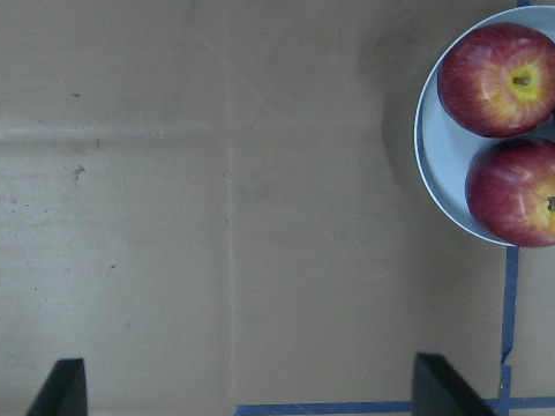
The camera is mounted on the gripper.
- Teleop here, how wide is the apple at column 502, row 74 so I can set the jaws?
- 7.6 cm
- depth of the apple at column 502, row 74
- Roughly 34.9 cm.
